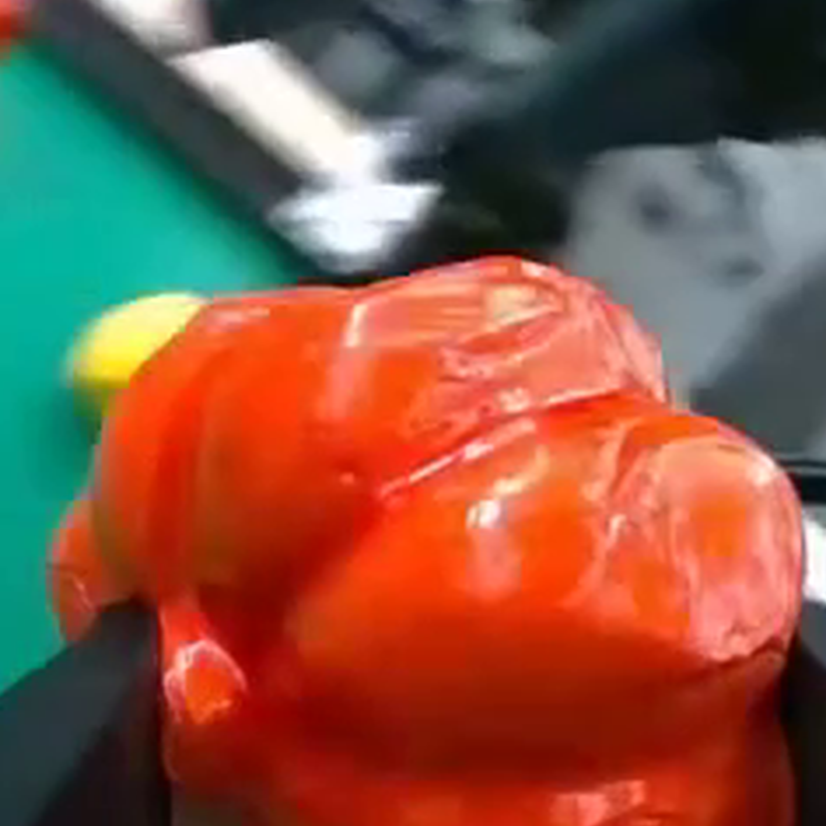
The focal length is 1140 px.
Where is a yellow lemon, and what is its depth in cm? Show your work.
Pixel: (92, 358)
Opposite edges: (79, 386), (166, 295)
Apparent size = √((166 - 79)² + (386 - 295)²) = 126 px
Physical size ≈ 5.6 cm
Distance from the camera = focal length · physical size / apparent size = 1140 · 5.6 / 126 = 50.7 cm
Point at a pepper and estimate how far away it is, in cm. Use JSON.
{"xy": [460, 551], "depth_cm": 8.2}
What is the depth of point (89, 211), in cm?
57.2
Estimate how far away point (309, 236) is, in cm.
63.7
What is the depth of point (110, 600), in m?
0.106
